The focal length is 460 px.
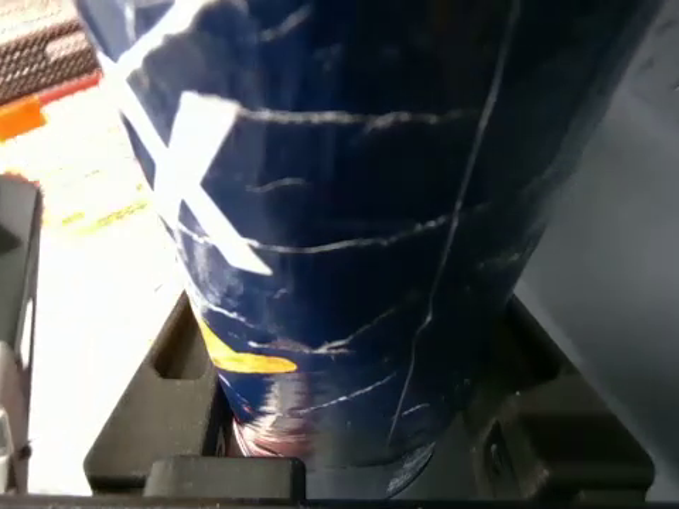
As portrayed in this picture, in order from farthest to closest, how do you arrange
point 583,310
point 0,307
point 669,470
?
1. point 0,307
2. point 583,310
3. point 669,470

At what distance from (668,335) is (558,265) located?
0.165 feet

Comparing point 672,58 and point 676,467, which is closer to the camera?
point 676,467

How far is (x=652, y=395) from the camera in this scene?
186mm

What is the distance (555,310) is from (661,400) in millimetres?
49

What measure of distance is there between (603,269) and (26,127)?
2.184ft

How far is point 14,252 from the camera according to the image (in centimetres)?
39.2

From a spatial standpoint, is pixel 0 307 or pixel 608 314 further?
pixel 0 307

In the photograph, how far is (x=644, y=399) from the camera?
7.30 inches

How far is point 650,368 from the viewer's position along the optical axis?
0.192 meters

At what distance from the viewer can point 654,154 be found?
0.853ft

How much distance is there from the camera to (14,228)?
1.327ft

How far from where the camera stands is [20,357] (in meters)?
0.346

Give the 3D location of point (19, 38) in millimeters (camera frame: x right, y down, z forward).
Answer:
(-378, -255, 516)

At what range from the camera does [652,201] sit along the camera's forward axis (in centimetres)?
24.1

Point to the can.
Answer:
[354,241]

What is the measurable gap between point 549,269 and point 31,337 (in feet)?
1.297

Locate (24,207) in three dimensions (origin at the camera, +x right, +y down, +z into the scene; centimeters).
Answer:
(-30.4, -4.6, 42.4)
